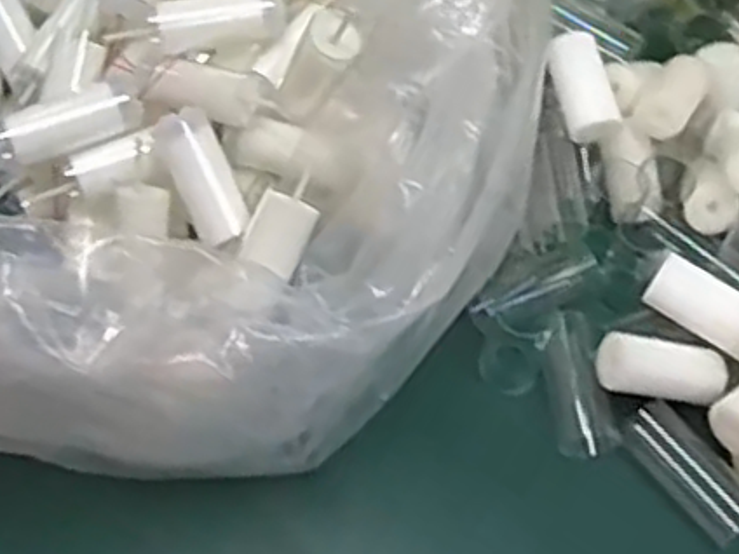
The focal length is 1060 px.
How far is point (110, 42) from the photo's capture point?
403 millimetres

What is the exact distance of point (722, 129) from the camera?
42.7 centimetres

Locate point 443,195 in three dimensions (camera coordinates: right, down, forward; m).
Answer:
(0.024, -0.028, 0.347)

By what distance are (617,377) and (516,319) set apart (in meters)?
0.045

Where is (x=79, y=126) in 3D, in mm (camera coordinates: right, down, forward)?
(-104, -55, 371)

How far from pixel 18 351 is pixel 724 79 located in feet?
0.960

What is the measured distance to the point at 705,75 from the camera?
0.424 m

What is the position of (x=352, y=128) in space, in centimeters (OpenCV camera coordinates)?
(-0.6, -5.2, 36.0)

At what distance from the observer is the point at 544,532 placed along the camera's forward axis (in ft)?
1.224

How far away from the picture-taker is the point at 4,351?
0.305m

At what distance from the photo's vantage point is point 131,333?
12.10 inches

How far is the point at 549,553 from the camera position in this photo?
37.0 centimetres

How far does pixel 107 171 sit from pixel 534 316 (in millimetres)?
167

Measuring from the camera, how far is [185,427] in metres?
0.343

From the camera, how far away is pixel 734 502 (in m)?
0.372
